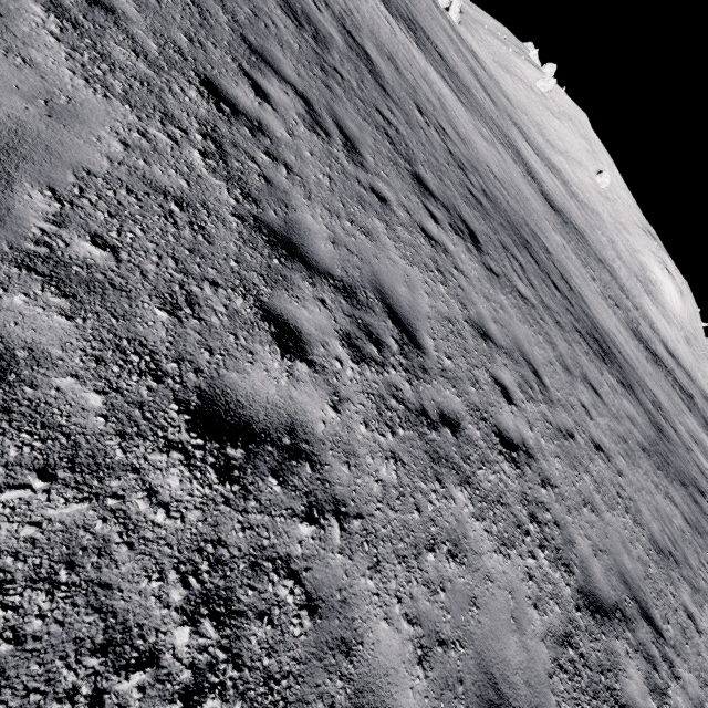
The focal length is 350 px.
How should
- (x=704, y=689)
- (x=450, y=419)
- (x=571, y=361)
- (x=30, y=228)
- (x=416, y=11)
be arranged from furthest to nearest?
1. (x=416, y=11)
2. (x=571, y=361)
3. (x=704, y=689)
4. (x=450, y=419)
5. (x=30, y=228)

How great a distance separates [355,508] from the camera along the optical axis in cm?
277

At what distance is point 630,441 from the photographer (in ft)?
32.0

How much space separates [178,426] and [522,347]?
7.08 meters

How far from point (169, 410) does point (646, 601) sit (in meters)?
7.63

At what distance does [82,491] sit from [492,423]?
4.66m

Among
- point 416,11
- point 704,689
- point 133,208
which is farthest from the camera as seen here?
point 416,11

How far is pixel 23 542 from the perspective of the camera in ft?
4.96

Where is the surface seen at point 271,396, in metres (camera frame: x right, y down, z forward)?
(-0.63, 0.33, 2.73)

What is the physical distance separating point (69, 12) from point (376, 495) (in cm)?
508

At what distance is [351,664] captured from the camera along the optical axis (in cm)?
220

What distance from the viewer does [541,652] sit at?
3.43 meters

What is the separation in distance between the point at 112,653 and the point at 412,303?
4.51m

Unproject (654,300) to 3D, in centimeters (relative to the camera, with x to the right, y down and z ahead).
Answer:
(5136, -917, 6053)

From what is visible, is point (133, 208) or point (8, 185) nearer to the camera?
point (8, 185)

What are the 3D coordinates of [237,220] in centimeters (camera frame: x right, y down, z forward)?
(-112, -128, 341)

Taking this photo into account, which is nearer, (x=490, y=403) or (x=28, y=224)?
(x=28, y=224)

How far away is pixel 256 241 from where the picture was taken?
11.3 feet

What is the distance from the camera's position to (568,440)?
667 centimetres

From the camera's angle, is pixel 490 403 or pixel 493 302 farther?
pixel 493 302

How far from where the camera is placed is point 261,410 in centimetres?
261

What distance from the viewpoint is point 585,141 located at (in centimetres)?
7594

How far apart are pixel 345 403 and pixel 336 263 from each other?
6.07 feet
